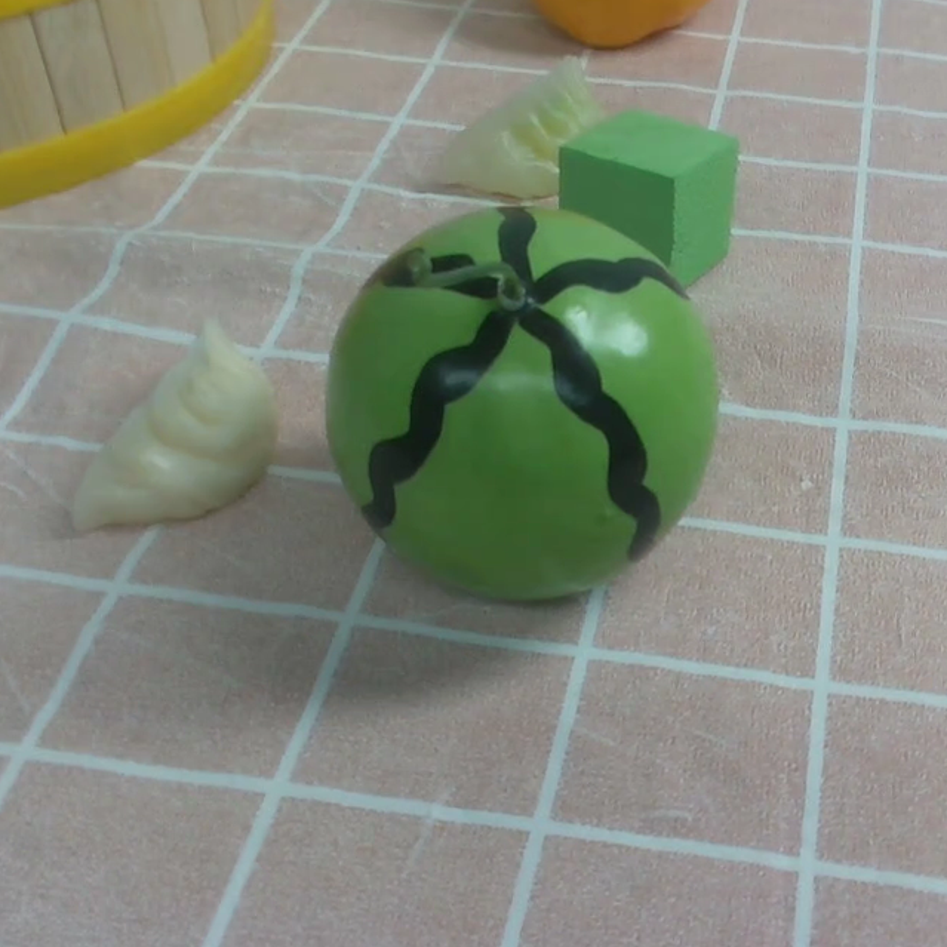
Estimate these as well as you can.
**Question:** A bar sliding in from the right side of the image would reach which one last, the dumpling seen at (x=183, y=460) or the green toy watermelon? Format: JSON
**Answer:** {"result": "the dumpling"}

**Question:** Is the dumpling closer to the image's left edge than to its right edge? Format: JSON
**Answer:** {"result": "yes"}

